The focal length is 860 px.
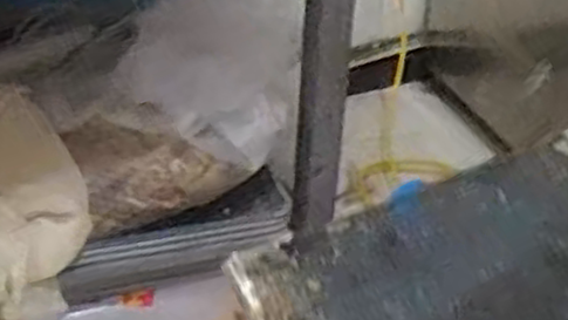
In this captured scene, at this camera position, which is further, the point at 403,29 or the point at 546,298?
the point at 403,29

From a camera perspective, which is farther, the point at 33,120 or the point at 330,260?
the point at 33,120

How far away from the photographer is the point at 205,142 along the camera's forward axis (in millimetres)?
809

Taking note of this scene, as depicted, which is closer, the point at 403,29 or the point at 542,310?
the point at 542,310

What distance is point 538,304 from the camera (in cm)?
26.9

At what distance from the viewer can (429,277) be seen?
273 millimetres

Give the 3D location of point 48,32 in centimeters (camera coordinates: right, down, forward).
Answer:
(-26.9, -14.6, 97.0)

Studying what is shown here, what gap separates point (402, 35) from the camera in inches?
63.86

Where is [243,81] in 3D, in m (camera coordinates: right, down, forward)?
(-0.038, -0.073, 0.795)

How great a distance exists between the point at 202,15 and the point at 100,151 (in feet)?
0.517

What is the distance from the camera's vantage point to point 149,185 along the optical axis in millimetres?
815

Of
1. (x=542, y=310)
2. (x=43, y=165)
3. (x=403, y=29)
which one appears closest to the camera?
(x=542, y=310)

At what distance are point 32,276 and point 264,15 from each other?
347 mm

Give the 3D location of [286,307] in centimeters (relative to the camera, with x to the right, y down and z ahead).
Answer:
(0.1, 4.5, 26.5)

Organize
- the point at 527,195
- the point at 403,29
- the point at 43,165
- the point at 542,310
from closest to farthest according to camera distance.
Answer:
the point at 542,310 → the point at 527,195 → the point at 43,165 → the point at 403,29

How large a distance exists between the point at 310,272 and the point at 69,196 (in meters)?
0.525

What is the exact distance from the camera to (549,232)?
0.285m

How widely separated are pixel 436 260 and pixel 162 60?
21.79 inches

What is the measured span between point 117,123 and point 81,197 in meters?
0.080

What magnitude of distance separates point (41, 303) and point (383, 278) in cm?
55.2

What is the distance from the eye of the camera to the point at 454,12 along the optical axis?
1.645 metres

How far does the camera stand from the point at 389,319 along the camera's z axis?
0.264 meters

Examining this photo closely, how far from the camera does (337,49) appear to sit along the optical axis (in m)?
0.838
